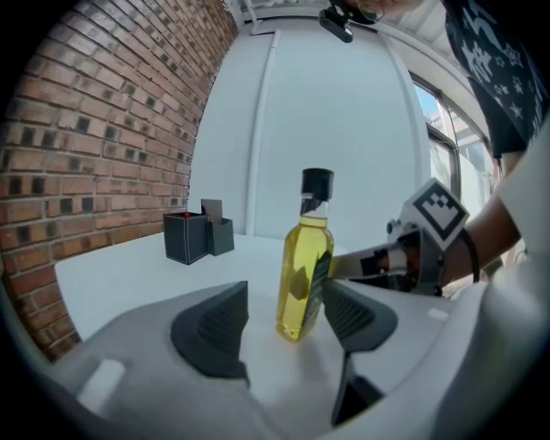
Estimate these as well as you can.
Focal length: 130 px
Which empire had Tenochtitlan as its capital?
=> The Aztec Empire
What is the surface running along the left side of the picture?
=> It is a brick wall.
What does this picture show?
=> A gripper's fingers are on either side of a bottle of yellow liquid on a white table, with a dark organizer behind it, a brick wall to the left and a person at the right.
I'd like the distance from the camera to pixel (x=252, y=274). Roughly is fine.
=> It's 28 centimetres away.
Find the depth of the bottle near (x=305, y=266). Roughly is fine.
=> Roughly 11 centimetres.
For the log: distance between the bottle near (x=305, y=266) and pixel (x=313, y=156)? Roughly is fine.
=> 57 centimetres
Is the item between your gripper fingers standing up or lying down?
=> Standing upright
